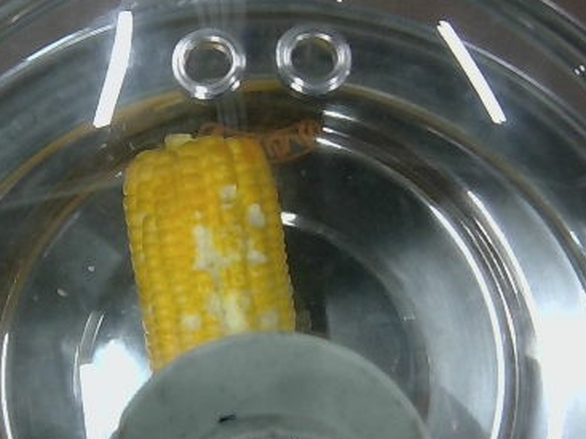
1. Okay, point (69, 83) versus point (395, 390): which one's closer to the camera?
point (395, 390)
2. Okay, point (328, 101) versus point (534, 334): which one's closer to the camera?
point (328, 101)
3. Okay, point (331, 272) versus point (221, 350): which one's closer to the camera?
point (221, 350)
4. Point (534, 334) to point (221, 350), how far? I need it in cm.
about 14.0 cm
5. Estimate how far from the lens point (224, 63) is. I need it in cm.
about 20.8 cm
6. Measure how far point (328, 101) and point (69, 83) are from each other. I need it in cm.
about 7.5 cm
